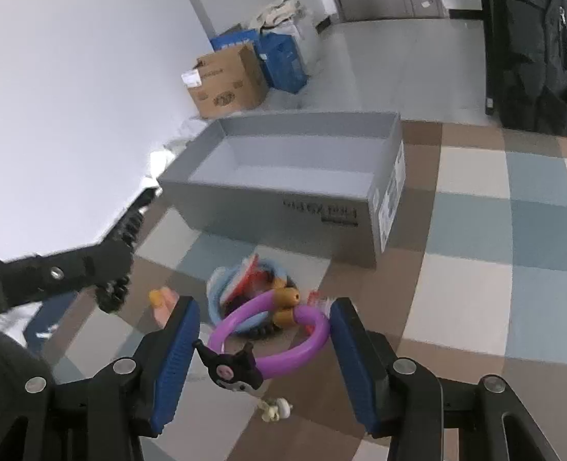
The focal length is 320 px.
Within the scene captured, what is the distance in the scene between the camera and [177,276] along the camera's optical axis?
0.255m

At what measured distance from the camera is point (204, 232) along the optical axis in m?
0.282

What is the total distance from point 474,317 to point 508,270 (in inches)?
1.65

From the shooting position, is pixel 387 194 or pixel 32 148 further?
pixel 32 148

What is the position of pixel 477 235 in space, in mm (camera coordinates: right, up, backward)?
(135, -4, -191)

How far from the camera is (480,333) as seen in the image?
0.488ft

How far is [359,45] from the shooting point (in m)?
1.646

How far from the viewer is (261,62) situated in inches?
46.20

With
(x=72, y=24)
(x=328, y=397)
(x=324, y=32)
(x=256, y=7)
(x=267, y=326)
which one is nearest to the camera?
(x=328, y=397)

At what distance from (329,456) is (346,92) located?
136.6 cm

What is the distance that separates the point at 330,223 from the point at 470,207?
11.5 cm

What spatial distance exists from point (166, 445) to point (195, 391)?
4.3 cm

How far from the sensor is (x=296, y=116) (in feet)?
0.839

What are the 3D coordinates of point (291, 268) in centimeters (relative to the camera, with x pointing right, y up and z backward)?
(0.6, -2.7, -22.6)

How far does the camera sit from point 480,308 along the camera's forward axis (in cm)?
15.8

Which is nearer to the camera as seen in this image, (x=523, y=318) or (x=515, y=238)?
(x=523, y=318)

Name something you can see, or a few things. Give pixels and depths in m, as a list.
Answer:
- black cartoon charm (228, 371): 0.107 m

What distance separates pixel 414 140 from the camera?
279mm
